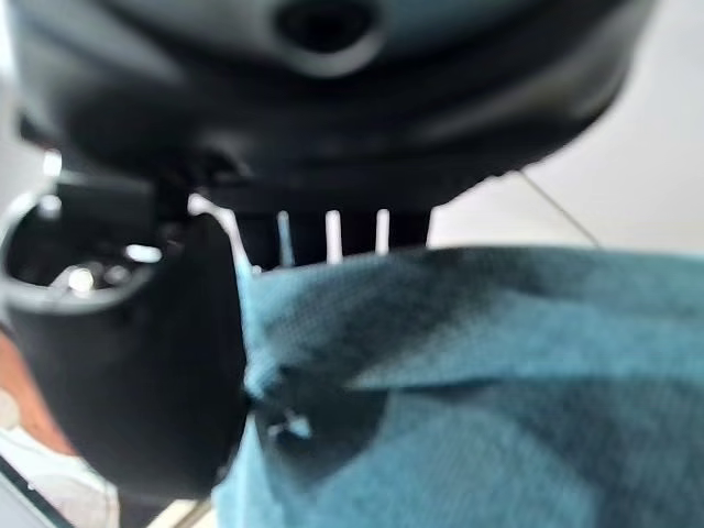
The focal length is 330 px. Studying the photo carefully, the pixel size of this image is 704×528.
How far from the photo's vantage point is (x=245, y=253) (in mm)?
111

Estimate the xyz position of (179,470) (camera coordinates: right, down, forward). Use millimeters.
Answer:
(-40, 46, 78)

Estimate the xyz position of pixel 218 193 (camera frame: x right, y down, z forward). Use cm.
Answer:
(-2.9, -1.8, 7.4)

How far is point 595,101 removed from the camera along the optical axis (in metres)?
0.06

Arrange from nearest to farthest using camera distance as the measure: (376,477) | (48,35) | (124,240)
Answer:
1. (48,35)
2. (124,240)
3. (376,477)

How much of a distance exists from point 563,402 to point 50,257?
0.406ft

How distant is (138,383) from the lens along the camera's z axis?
2.55 inches

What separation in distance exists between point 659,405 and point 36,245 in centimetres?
15.1

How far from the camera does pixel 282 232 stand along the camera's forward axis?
4.32 inches

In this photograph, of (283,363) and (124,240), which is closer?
(124,240)

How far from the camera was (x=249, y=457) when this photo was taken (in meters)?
0.09

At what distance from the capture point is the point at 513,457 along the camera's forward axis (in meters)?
0.08

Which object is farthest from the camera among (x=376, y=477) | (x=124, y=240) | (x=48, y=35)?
(x=376, y=477)

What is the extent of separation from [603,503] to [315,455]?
72mm

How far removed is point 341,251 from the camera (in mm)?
119

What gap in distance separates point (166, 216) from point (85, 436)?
0.05 metres

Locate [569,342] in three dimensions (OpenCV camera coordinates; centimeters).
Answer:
(6.2, 1.9, 9.3)

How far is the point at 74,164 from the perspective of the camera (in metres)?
0.06

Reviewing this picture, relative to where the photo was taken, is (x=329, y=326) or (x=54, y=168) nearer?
(x=54, y=168)

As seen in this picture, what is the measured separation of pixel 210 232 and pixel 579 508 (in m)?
0.11

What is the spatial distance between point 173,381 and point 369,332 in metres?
0.05

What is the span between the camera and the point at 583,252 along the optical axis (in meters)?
0.10

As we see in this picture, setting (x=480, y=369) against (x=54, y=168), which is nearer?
(x=54, y=168)
